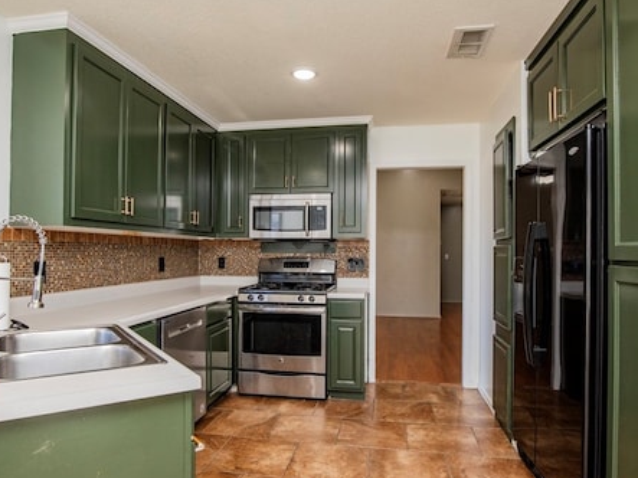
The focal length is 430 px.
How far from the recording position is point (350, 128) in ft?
12.2

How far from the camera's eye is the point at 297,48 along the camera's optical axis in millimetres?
2436

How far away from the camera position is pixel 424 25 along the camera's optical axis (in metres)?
2.18

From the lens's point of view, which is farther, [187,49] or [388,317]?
[388,317]

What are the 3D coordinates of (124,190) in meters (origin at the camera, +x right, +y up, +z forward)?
(-1.15, 0.28, 2.49)

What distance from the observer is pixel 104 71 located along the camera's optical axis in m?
2.34

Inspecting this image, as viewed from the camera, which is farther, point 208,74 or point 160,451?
point 208,74

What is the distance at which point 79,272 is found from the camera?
2.64 metres

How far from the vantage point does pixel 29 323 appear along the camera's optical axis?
1.98m

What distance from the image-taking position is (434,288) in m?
7.72

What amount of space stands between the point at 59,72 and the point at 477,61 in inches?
90.2

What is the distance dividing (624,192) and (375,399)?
2.48m

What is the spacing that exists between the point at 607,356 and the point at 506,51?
1735 mm

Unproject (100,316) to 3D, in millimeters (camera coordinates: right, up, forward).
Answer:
(-1142, -403, 2182)

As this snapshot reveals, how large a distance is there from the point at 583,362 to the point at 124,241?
2885 millimetres

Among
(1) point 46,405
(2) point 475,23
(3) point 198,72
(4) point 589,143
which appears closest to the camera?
(1) point 46,405

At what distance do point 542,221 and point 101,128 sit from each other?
7.59 ft

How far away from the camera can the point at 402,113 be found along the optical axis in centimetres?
360

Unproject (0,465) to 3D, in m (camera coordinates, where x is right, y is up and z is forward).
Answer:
(-0.74, -0.53, 0.96)

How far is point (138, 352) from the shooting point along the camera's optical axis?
1.45m

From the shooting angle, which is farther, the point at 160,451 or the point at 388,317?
the point at 388,317

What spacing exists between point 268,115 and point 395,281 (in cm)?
493

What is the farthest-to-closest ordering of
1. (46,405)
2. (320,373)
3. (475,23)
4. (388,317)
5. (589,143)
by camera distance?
(388,317)
(320,373)
(475,23)
(589,143)
(46,405)
